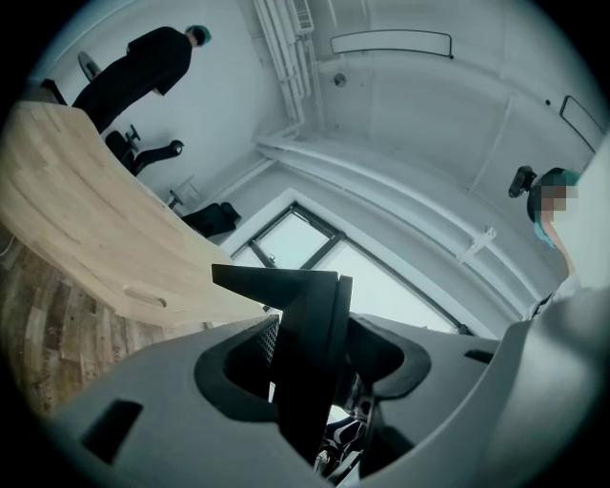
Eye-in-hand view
Query: Need depth of the spot at (354,115) from the camera. Measure in feet.
Result: ~5.9 feet.
Query: How far is it from the spot at (428,300) over to the spot at (364,142)? Measure in feet.
Result: ~7.9 feet.
Query: How far off is the spot at (193,293) from whoever took this picture? Measure in feet.
Result: ~1.4 feet.
Query: Need to know the nearer one: the spot at (338,232) or the spot at (428,300).
Result: The spot at (428,300).
Query: Estimate the distance from the camera to the spot at (364,142). Measure in feet.
Result: ~6.6 feet.
Query: please estimate depth for the spot at (378,130)
Measure in feet.
Result: ~5.6 feet.
Query: How far from the camera would you say the spot at (208,236) is? Measure in feet.
Result: ~4.8 feet.
Query: need distance the spot at (193,293) to the spot at (378,130)
Measure in feet.
Result: ~8.9 feet.
